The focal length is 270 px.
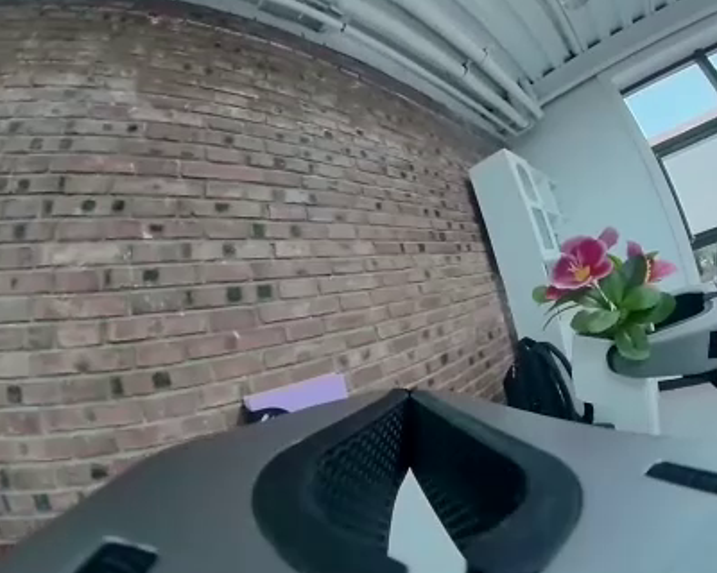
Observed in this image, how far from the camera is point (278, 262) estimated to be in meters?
0.774

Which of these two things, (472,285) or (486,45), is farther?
(486,45)

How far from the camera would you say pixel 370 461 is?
85 mm

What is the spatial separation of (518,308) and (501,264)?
0.261 metres

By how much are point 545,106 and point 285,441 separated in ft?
9.852

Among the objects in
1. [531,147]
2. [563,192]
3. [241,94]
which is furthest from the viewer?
[531,147]

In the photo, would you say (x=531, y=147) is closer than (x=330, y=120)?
No

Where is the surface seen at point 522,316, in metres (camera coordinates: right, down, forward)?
(0.841, 0.173, 1.238)

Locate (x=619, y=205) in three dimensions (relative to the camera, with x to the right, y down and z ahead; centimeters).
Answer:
(202.9, -61.0, 144.9)

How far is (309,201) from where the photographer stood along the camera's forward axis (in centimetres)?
86.6

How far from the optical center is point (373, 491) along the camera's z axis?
0.281 ft

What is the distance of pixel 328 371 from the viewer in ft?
2.557

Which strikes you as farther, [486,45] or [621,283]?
[486,45]

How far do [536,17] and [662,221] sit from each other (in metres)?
1.835

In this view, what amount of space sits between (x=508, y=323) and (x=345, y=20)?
181.2cm

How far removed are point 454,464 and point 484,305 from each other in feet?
4.419

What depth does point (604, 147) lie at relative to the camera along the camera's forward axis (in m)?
1.465

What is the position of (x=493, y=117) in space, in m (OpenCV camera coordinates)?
(1.062, -1.386, 1.751)

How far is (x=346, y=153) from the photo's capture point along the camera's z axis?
100.0cm

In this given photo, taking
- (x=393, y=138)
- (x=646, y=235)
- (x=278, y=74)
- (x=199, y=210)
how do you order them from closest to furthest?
(x=199, y=210) < (x=278, y=74) < (x=393, y=138) < (x=646, y=235)

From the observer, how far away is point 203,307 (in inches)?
25.40

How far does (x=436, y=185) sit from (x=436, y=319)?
2.320ft

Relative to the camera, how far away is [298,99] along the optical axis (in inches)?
36.41
